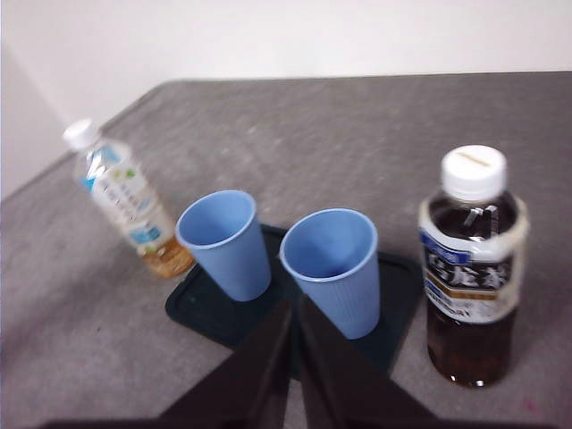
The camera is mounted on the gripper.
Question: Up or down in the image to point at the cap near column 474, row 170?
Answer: Up

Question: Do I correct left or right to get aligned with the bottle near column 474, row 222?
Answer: Right

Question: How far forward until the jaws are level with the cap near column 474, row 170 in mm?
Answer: Approximately 107 millimeters

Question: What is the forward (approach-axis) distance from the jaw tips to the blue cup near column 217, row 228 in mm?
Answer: Approximately 305 millimeters

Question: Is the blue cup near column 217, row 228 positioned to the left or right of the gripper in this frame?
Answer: Left

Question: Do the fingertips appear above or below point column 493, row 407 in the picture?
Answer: Above

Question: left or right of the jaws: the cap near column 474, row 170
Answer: Right

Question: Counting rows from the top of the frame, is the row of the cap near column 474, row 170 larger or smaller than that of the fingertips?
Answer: Smaller

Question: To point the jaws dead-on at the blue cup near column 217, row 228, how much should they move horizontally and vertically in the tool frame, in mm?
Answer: Left 84 millimeters, down 105 millimeters

